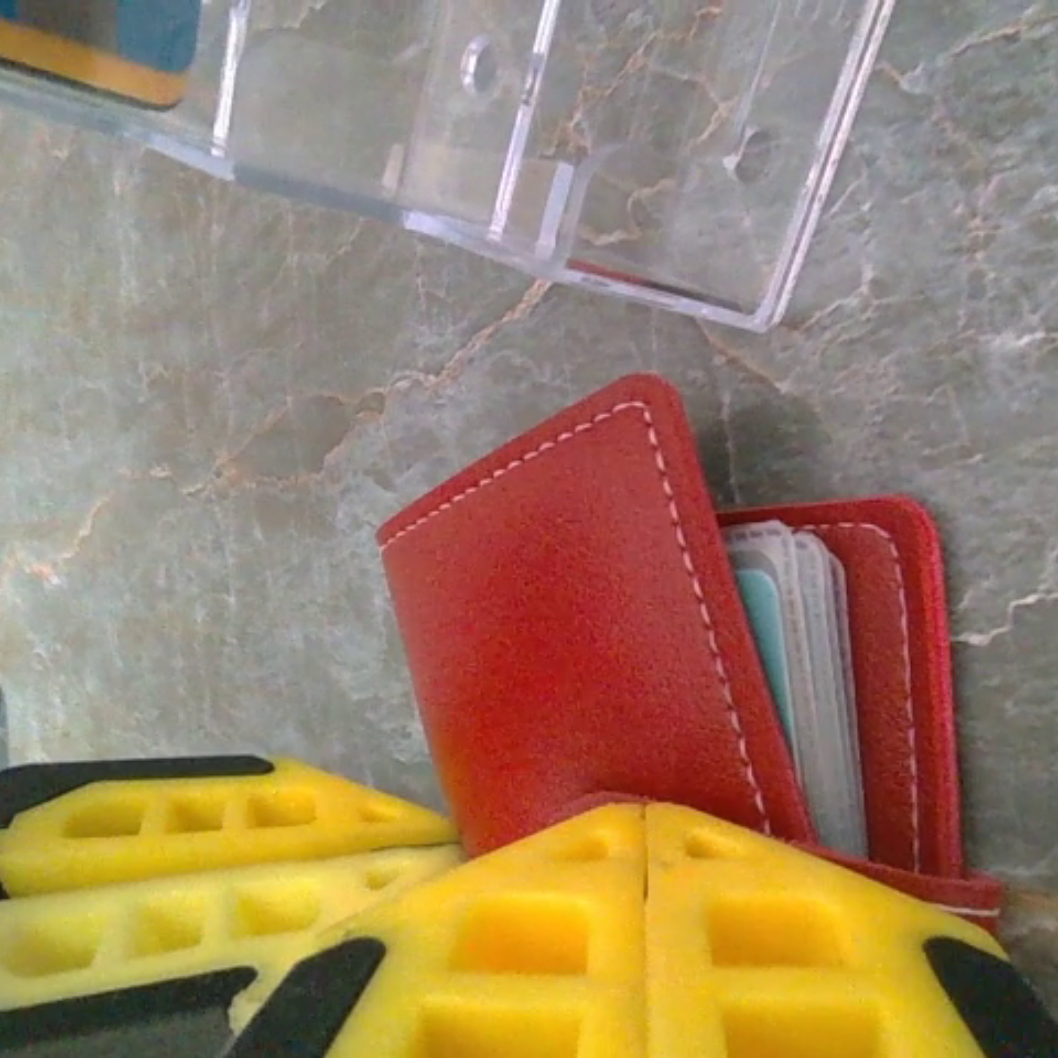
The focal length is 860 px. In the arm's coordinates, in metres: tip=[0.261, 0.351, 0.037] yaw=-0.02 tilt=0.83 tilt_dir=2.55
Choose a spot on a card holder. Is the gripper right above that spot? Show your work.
Card holder: at (583, 651)
Where the gripper would land: (766, 796)
Gap right in the picture ≈ -0.012 m
Gap up in the picture ≈ 0.020 m
Picture right, in the arm's axes = (cos(yaw), sin(yaw)) = (cos(-0.02), sin(-0.02)) = (1.000, -0.020)
Picture up, in the arm's axes = (-sin(yaw), cos(yaw)) = (0.020, 1.000)
Move = gap right × picture right + gap up × picture up = -0.012 × (1.000, -0.020) + 0.020 × (0.020, 1.000) = (-0.012, 0.020) m
New position = tip + move = (0.261, 0.351) + (-0.012, 0.020) = (0.249, 0.371) m
Distance to move = √((-0.012)² + 0.020²) = 0.023 m
Lined up (within 0.02 m)? 0.023 ≥ 0.02, so no
